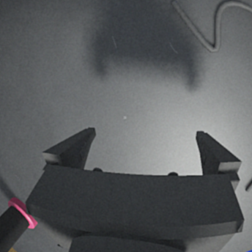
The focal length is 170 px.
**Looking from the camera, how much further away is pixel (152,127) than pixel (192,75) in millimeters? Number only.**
31

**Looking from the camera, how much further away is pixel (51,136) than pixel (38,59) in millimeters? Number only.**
34

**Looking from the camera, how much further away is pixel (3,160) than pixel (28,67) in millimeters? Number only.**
104

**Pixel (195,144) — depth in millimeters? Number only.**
170

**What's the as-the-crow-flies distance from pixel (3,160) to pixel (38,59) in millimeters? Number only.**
245

